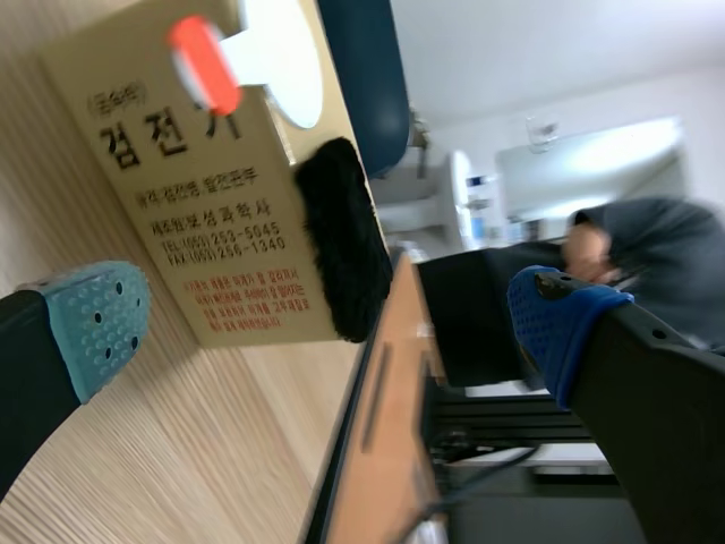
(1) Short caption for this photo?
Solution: Gripper near a Korean-labelled package
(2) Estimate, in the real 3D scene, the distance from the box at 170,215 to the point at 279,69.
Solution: Around 0.09 meters.
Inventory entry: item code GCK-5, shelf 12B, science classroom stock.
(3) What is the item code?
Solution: The item code is GCK-5.
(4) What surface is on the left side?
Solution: It is a light wood-grain tabletop.
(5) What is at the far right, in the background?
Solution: A person in dark clothing
